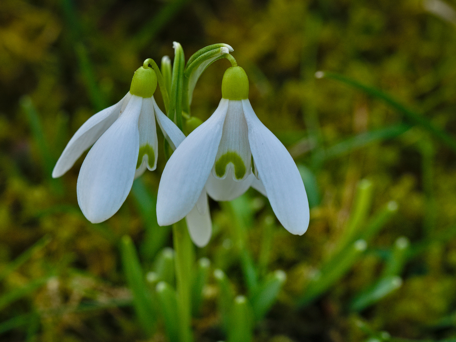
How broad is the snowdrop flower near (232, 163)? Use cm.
2.2
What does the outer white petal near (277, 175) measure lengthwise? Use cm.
2.4
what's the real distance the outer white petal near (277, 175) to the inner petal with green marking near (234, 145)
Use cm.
1.1
